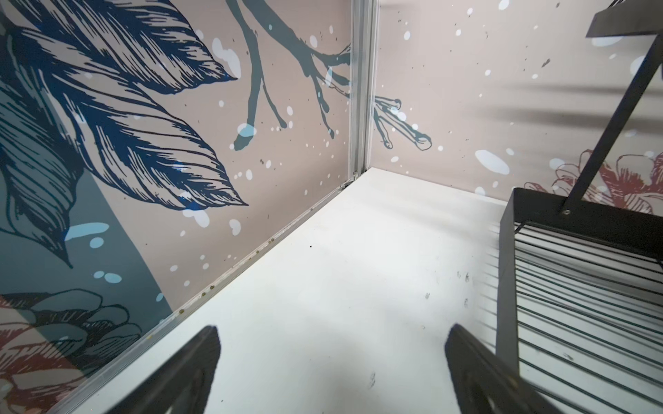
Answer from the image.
As far as I can tell, point (x=466, y=61) is 41cm from the camera.
The depth of point (x=574, y=355) is 21cm.
Between point (x=192, y=244) and point (x=56, y=222), the one that comes first in depth is point (x=56, y=222).
Point (x=354, y=74) appears at a camera distance of 49cm.
Point (x=463, y=180) lies at roughly 49cm from the camera.
distance from point (x=574, y=355) to point (x=192, y=244) is roughly 42cm
The depth at point (x=585, y=337) is 22cm.
The distance separating point (x=463, y=180) and point (x=354, y=74) is roughly 31cm.
